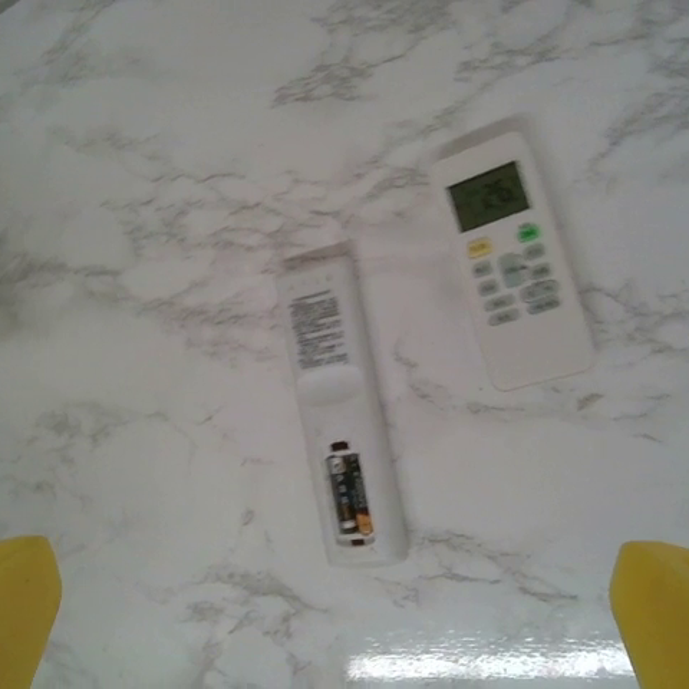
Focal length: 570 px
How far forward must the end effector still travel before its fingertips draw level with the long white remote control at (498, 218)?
0.228 metres
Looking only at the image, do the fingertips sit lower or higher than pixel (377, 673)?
higher
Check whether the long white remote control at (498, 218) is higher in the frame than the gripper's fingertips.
yes
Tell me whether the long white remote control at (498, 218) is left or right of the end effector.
right
